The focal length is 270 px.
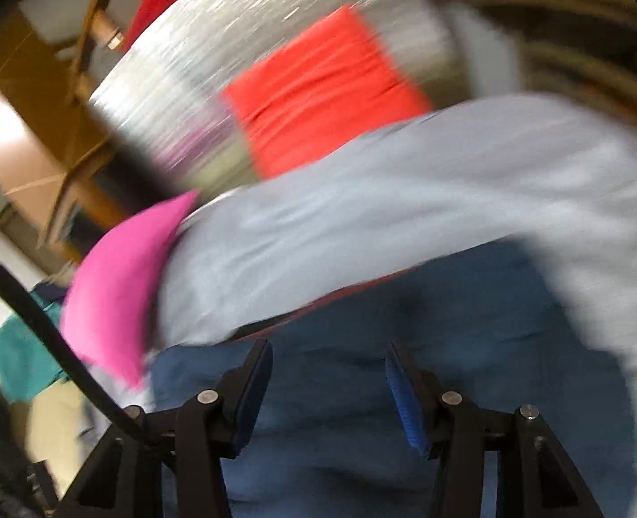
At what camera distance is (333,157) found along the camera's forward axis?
48.1 cm

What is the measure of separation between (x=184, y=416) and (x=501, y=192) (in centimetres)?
31.1

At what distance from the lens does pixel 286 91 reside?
56.7cm

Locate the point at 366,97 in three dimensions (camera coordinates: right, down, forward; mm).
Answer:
(102, -349, 509)

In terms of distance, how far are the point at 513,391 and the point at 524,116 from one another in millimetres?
406

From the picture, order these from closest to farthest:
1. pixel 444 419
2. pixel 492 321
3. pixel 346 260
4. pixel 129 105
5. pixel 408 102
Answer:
pixel 444 419 < pixel 492 321 < pixel 346 260 < pixel 408 102 < pixel 129 105

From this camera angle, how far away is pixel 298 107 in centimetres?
56.0

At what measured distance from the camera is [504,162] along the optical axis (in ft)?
0.864

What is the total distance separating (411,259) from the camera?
261 millimetres

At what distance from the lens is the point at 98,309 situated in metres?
0.388

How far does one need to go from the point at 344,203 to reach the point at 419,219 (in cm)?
12.2

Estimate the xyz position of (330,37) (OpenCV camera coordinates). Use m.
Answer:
(0.025, -0.538, 0.502)

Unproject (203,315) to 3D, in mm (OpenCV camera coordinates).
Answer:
(-198, 95, 434)

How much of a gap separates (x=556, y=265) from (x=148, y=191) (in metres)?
1.080

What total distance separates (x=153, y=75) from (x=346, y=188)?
2.338 feet

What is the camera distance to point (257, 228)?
45.5 cm

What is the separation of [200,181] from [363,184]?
2.269 ft

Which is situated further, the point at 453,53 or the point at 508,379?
the point at 453,53

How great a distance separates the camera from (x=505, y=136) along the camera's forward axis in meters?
0.289

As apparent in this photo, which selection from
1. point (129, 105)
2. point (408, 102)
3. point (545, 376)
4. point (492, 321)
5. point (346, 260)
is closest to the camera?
point (545, 376)

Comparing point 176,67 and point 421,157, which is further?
point 176,67

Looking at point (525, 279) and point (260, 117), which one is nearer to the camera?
point (525, 279)

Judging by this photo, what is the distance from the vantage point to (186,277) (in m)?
0.472
